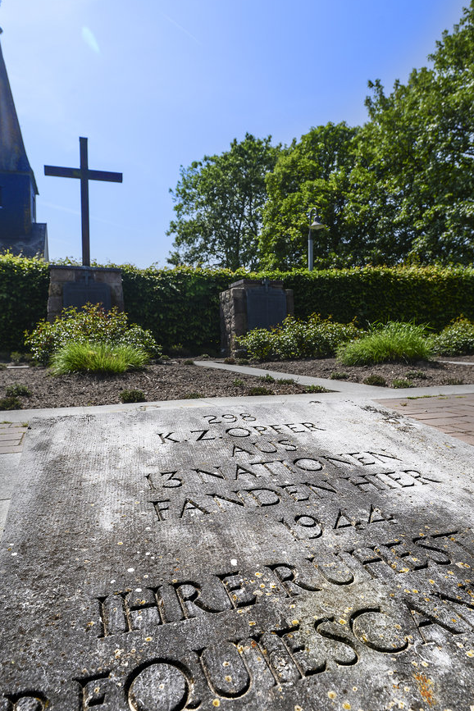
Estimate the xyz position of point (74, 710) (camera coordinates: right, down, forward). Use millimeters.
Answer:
(-343, 748, 908)

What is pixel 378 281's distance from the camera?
41.0 ft

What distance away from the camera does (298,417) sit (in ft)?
8.99

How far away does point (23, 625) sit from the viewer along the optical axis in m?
1.12

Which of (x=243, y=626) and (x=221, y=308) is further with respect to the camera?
(x=221, y=308)

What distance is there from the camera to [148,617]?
1165 millimetres

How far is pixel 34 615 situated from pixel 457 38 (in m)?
24.4

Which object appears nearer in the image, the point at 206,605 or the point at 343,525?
the point at 206,605

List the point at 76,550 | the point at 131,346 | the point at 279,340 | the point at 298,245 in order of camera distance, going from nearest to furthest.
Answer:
the point at 76,550
the point at 131,346
the point at 279,340
the point at 298,245

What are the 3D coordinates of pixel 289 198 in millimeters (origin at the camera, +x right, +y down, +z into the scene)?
(2545, -7695, 21827)

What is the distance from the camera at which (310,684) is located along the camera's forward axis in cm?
100

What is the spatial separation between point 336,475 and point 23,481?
1364 millimetres

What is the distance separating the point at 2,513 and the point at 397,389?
13.5 feet

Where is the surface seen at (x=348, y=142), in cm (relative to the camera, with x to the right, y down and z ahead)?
(579, -1105, 2311)

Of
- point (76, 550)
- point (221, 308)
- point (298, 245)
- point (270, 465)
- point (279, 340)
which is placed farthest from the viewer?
point (298, 245)

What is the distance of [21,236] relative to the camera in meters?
23.7

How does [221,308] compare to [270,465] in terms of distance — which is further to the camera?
[221,308]

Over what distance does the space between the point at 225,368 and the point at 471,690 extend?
20.0 feet

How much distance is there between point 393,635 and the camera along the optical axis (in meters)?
1.15

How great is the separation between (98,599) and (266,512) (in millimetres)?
702

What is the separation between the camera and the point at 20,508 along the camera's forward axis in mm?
1631

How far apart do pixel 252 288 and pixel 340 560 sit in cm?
885

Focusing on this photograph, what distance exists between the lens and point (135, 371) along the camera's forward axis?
5.77 meters
